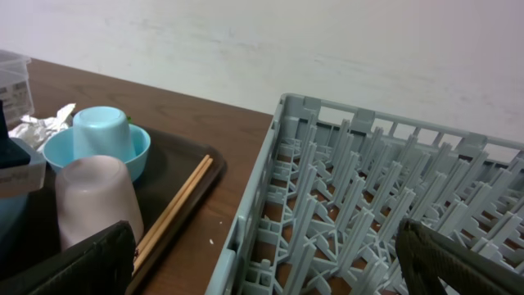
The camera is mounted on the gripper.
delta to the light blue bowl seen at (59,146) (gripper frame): 0.247m to the left; 0.063m down; 0.220m forward.
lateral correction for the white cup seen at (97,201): Left.
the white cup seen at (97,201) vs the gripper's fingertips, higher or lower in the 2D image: Higher.
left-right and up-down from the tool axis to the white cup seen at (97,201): 0.134m to the left; 0.061m down.
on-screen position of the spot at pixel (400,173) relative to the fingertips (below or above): Above.
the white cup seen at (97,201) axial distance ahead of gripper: 0.106m.
